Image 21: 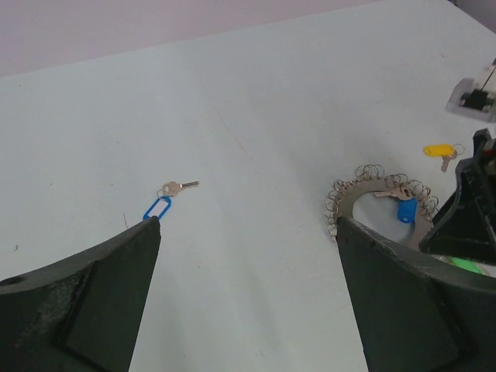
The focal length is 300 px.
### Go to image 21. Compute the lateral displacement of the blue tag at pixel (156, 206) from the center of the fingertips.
Left: 13.0 centimeters.

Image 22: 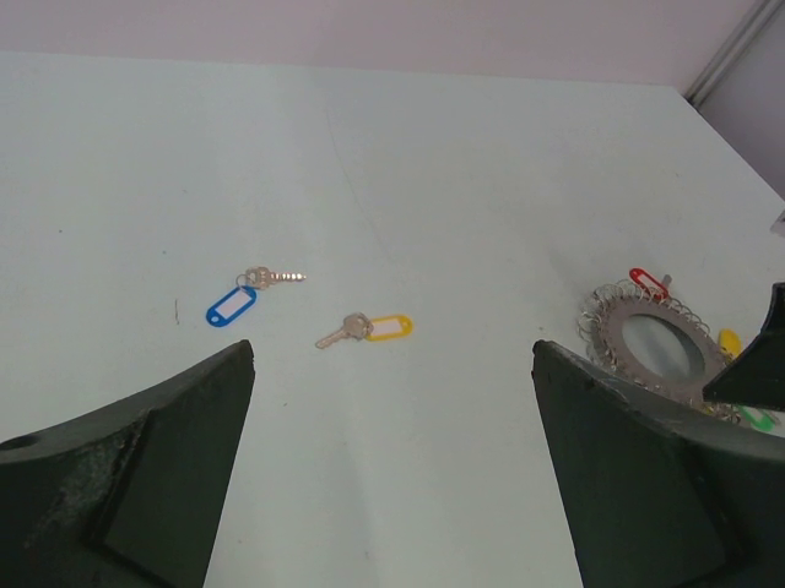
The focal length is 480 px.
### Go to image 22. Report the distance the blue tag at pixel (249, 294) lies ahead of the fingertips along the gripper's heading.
19.2 centimeters.

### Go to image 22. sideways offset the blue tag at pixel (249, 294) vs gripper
Left: 12.8 centimeters.

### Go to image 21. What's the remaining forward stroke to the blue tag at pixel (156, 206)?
17.1 centimeters.

